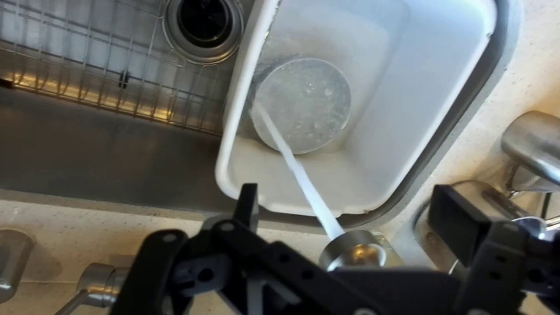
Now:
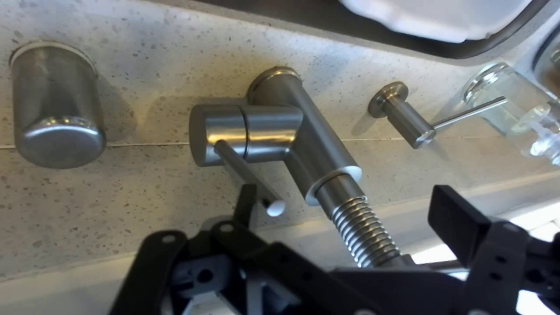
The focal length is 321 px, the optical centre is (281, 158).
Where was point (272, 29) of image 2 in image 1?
[156, 217]
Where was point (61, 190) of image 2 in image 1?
out of view
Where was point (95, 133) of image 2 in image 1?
[8, 287]
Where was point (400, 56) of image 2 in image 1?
[271, 230]
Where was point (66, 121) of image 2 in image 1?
out of view
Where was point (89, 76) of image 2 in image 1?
[25, 246]
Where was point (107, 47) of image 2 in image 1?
[43, 229]
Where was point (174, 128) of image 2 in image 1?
hidden
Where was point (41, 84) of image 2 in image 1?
out of view
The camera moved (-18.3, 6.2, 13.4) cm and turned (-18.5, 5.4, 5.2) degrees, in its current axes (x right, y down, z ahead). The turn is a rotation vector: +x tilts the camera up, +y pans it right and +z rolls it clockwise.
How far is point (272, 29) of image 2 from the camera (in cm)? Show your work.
In image 1: (156, 217)
Lens distortion: small
With the camera's turn undone = (156, 217) rotated by (18.5, -5.4, -5.2) degrees = (123, 126)
Shift in x = 123 - 272 = -149 px
Pixels from centre = 123 - 281 = -158 px
Depth = (focal length * move right - pixels from centre * move ahead) / shift = (321 * (-18.3) - (-158) * 13.4) / (-149) = (-5874.3 - (-2117.2)) / (-149) = -3757.1 / (-149) = 25.2 cm
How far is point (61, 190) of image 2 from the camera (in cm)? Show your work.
In image 1: out of view, so can't triangulate
Estimated depth: about 22.4 cm
